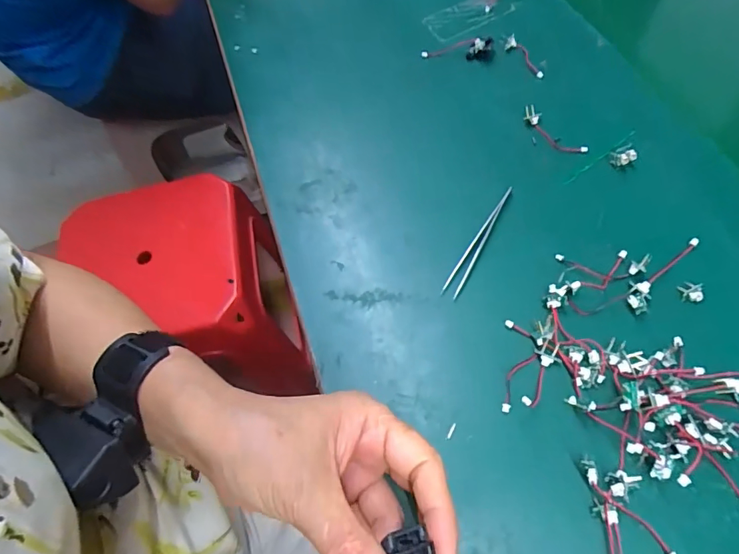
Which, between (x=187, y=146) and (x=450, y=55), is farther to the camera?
(x=187, y=146)

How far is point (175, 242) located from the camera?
29.11 inches

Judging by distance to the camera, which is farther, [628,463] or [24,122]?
[24,122]

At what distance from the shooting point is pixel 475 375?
0.29m

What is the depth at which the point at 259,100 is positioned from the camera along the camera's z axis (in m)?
0.49

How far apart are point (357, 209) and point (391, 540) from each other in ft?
0.84

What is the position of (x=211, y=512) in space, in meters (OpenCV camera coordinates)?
(-0.117, 0.175, 0.340)

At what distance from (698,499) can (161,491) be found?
342mm

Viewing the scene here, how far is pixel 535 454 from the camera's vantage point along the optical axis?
0.27 m

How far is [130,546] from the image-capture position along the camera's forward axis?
0.935ft

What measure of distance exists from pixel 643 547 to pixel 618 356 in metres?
0.10

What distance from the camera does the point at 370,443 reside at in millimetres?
226

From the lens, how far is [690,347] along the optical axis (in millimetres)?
286

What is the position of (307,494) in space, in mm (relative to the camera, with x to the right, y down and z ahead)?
(-27, 95, 200)

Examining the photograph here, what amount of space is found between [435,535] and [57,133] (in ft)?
6.59

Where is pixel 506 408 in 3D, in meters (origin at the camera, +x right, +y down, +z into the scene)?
(0.084, 0.080, 0.280)

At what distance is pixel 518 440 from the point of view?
27.2 cm

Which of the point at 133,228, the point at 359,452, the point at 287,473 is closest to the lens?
the point at 287,473

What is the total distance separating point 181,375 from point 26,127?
194.8 cm

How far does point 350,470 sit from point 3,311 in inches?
8.37

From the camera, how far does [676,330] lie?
0.29 meters

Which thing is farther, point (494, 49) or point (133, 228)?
point (133, 228)

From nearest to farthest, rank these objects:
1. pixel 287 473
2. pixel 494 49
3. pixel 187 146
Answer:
pixel 287 473 < pixel 494 49 < pixel 187 146
